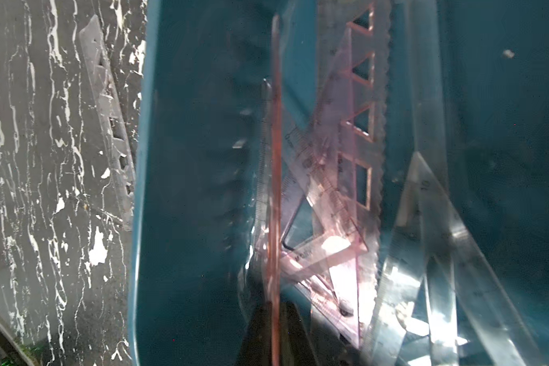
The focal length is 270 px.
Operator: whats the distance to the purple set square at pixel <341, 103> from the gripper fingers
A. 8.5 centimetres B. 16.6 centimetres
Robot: A.
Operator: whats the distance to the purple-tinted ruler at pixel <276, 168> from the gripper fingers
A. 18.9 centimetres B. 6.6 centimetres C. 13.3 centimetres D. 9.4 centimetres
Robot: B.
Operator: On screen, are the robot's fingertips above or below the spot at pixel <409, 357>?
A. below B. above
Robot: B.
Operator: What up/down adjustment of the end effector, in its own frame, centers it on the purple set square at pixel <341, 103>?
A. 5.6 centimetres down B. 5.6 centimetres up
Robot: B.
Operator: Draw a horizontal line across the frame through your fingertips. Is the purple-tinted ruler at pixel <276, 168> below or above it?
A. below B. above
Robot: B.
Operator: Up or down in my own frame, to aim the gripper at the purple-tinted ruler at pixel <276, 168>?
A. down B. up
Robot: B.
